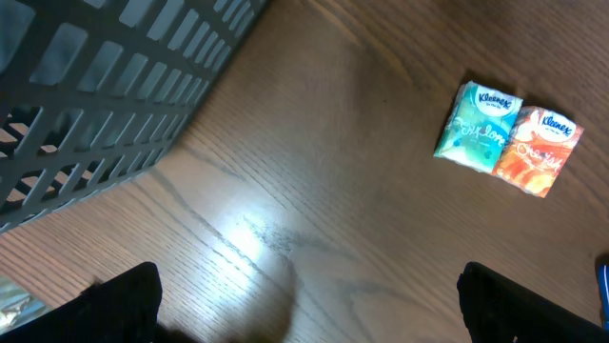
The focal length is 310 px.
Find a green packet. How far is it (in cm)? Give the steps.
Position in the image: (474, 139)
Edge pixels: (465, 165), (492, 90)
Span in pixels = √((492 − 465)² + (165 − 90)²) = 80 px
Physical span ≈ 7.2 cm
Depth = focal length × physical span / span in pixels = 310 × 7.2 / 80 = 27.9 cm
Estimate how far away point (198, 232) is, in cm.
34.1
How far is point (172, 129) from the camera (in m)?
0.296
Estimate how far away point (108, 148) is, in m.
0.203
